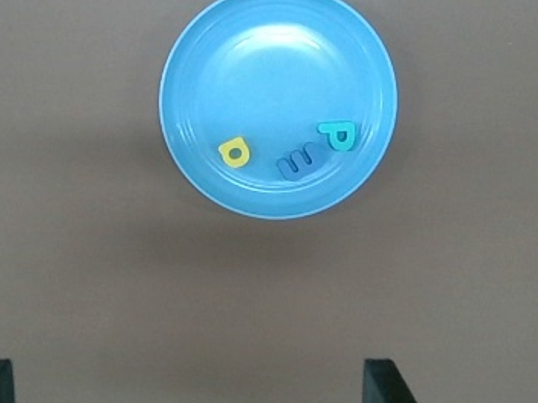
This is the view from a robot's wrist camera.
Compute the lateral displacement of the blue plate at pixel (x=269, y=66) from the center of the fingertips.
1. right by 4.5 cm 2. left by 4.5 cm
1
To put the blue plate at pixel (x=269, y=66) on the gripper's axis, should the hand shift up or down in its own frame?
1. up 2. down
1
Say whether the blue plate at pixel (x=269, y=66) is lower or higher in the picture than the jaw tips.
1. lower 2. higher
2
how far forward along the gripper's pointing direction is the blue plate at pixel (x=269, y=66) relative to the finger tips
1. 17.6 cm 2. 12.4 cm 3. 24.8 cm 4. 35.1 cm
4
